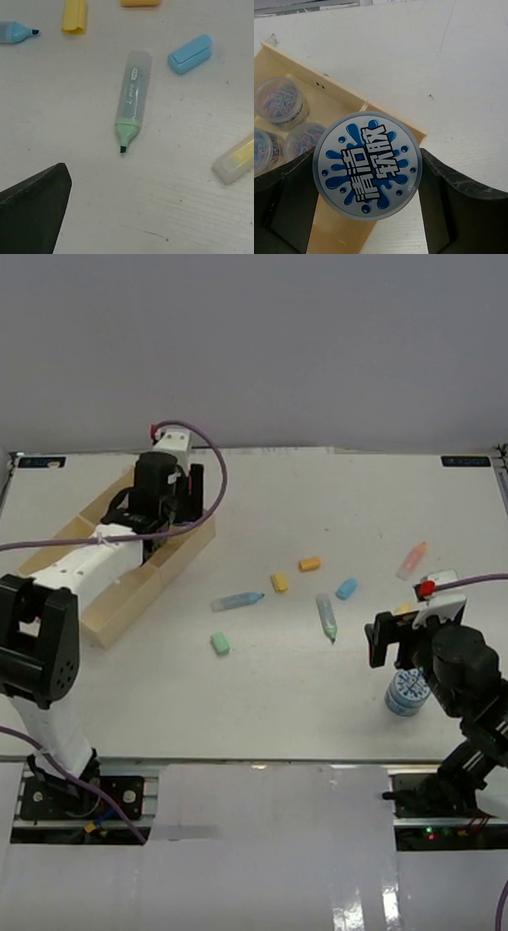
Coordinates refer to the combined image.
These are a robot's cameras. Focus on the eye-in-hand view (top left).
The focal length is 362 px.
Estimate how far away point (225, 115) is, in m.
0.341
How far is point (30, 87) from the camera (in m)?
0.358
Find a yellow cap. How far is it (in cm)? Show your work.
Position in the image: (75, 15)
Edge pixels: (63, 15), (86, 16)
Size in pixels = sqrt((86 - 63)^2 + (16 - 15)^2) = 23 px
Physical size: about 2.3 cm
Distance from the camera = focal length * physical size / size in pixels = 362 * 2.3 / 23 = 36.2 cm
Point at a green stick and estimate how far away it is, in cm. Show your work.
Position in the image: (130, 97)
Edge pixels: (118, 100), (145, 104)
Size in pixels = sqrt((145 - 118)^2 + (104 - 100)^2) = 27 px
Physical size: about 2.5 cm
Distance from the camera = focal length * physical size / size in pixels = 362 * 2.5 / 27 = 33.5 cm
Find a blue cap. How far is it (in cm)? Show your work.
Position in the image: (191, 54)
Edge pixels: (169, 67), (212, 42)
Size in pixels = sqrt((212 - 169)^2 + (67 - 42)^2) = 50 px
Physical size: about 4.8 cm
Distance from the camera = focal length * physical size / size in pixels = 362 * 4.8 / 50 = 34.8 cm
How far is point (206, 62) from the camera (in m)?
0.362
